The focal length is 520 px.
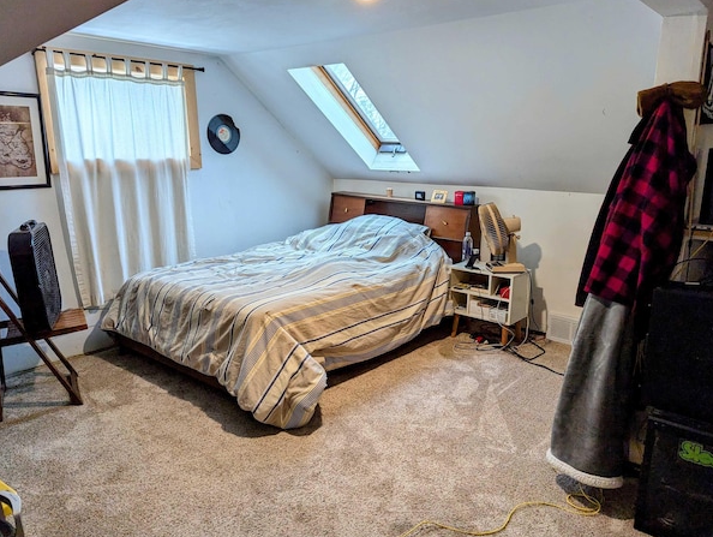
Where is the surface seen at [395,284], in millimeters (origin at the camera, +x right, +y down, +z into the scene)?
(255, 102, 3371)

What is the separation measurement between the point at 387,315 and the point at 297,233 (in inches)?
75.7

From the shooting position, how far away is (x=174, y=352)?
2991mm

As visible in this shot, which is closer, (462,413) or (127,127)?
(462,413)

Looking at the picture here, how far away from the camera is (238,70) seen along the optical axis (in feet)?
13.8

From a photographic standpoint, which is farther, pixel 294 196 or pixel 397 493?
pixel 294 196

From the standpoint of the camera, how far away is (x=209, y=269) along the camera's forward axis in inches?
138

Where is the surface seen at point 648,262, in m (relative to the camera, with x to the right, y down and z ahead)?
(1.04, -0.02, 1.83)

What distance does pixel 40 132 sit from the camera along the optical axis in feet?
10.7

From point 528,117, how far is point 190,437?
2746mm

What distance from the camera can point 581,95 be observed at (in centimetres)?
299

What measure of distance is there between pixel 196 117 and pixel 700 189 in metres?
3.34

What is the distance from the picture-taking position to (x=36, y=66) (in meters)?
3.21

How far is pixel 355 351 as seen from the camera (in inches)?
122

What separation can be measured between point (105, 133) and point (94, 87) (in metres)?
0.30

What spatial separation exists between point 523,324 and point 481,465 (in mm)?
1831

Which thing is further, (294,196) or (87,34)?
(294,196)

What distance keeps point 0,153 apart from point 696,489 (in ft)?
12.6

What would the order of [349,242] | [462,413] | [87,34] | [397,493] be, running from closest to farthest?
1. [397,493]
2. [462,413]
3. [87,34]
4. [349,242]

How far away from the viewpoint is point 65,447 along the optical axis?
2467 millimetres

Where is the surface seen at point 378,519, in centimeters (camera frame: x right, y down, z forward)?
(9, 96, 196)

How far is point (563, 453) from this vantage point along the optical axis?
6.70 feet

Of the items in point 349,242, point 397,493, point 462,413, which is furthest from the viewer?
point 349,242
